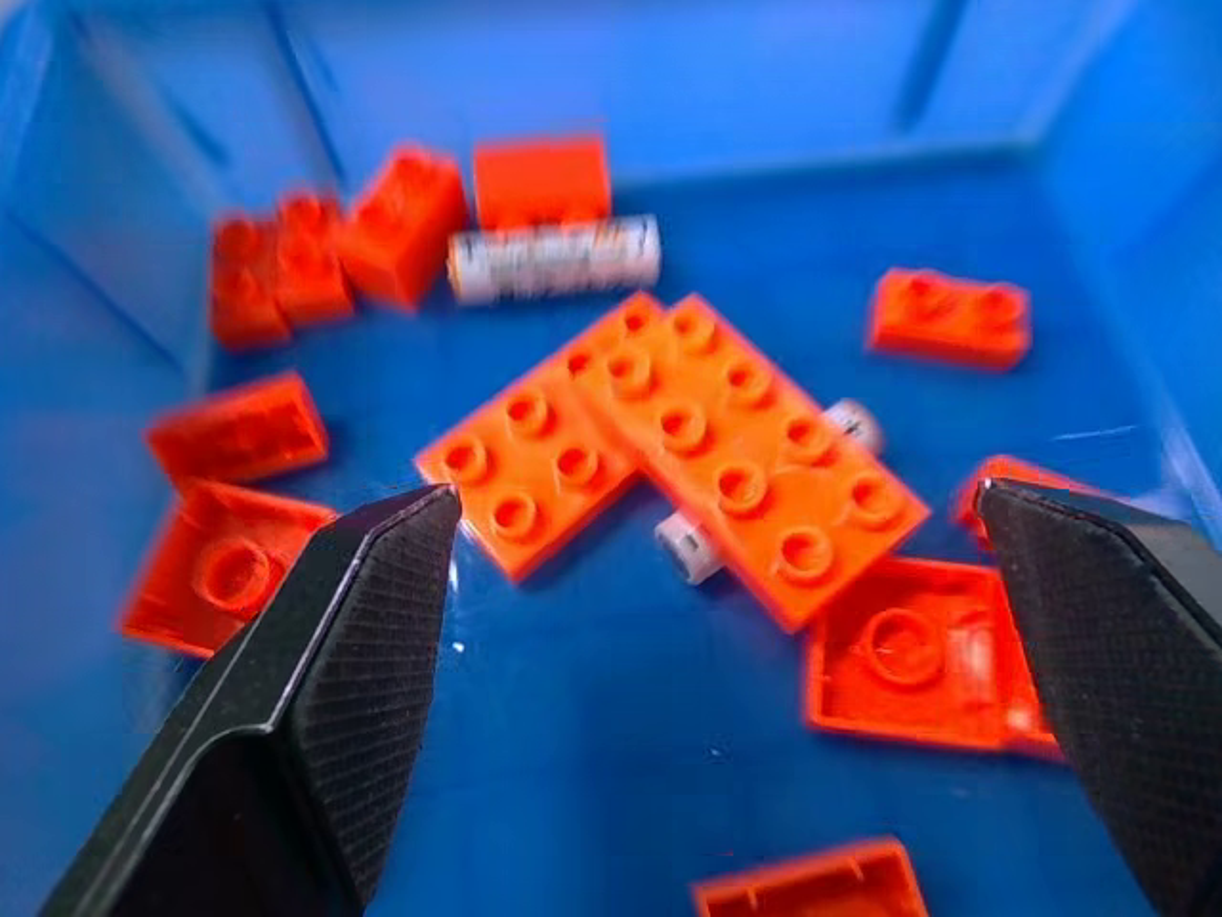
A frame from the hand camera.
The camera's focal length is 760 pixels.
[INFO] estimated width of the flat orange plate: 3 cm
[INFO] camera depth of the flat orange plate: 14 cm
